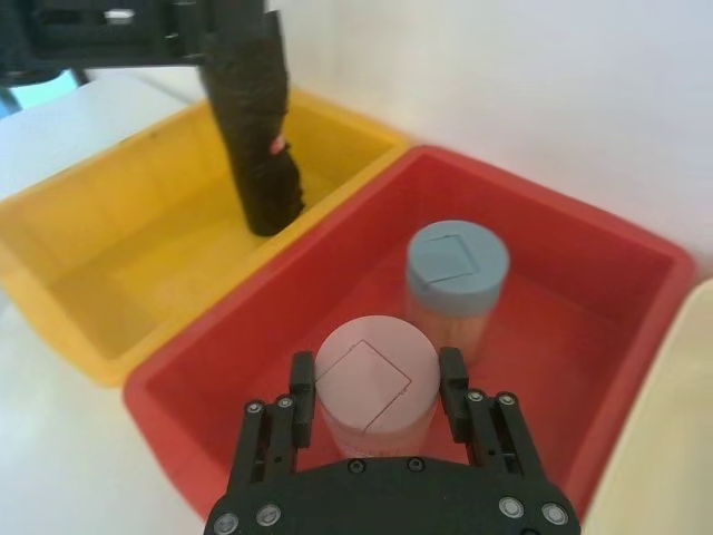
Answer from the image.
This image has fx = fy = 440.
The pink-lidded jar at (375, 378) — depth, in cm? 16.0 cm
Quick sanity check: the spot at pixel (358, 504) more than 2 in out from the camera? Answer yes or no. yes
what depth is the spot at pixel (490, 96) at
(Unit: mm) 298 mm
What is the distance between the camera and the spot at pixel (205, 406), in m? 0.252 m
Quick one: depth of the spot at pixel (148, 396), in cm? 21.7 cm
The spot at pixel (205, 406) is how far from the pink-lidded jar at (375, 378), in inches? 5.4 in
